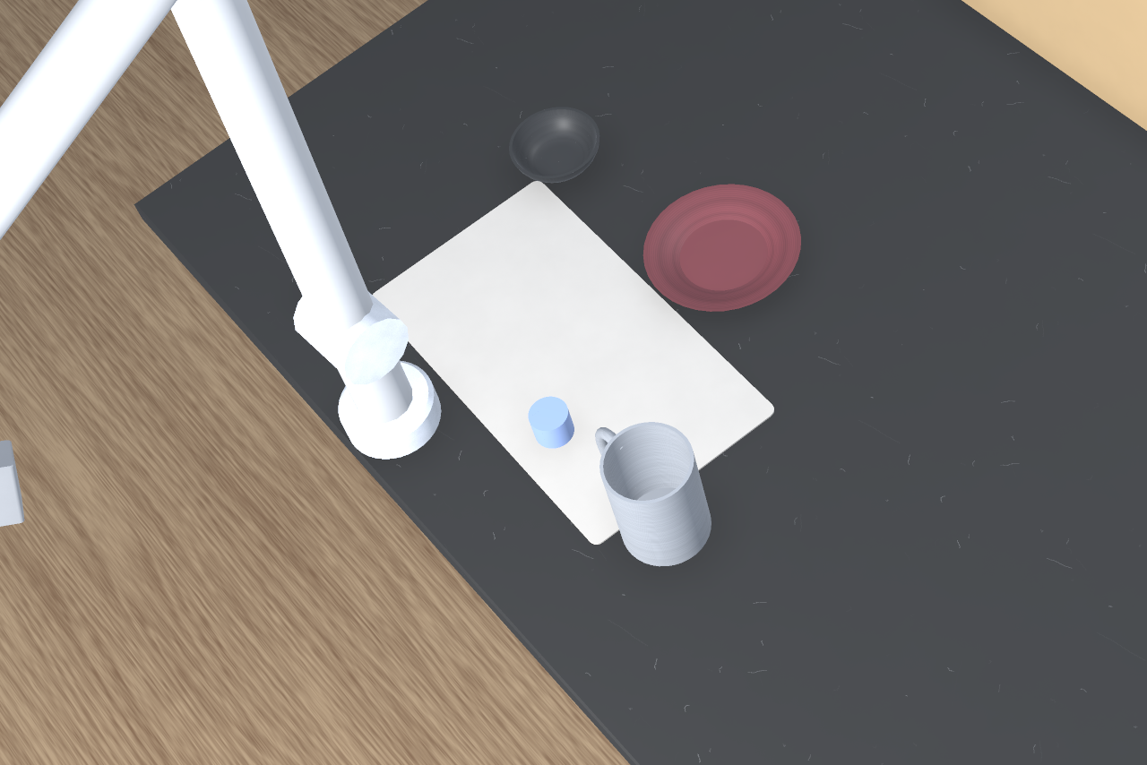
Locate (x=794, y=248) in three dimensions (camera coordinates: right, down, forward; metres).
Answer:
(0.202, -0.122, 1.917)

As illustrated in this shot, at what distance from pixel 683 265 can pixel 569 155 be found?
0.184m

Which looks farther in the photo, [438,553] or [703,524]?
[438,553]

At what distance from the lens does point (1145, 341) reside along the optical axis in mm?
1812

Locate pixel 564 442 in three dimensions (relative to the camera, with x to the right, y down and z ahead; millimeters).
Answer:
(-8, 54, 1862)

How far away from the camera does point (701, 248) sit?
1952 millimetres

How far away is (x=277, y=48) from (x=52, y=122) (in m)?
1.749

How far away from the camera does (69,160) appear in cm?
309.3

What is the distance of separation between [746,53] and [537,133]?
0.225 m

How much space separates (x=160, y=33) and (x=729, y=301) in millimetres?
1584

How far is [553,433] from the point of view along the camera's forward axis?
1844mm

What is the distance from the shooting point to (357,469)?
2691 mm

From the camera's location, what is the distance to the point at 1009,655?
1.676 meters

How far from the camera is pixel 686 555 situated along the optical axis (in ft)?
5.810

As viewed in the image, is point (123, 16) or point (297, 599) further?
point (297, 599)

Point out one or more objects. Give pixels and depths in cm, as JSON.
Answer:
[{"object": "bowl", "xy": [555, 144], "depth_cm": 205.6}, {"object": "plate", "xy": [721, 247], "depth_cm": 194.8}]

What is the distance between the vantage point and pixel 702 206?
196.9 cm

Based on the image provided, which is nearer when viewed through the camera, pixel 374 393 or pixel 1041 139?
pixel 374 393
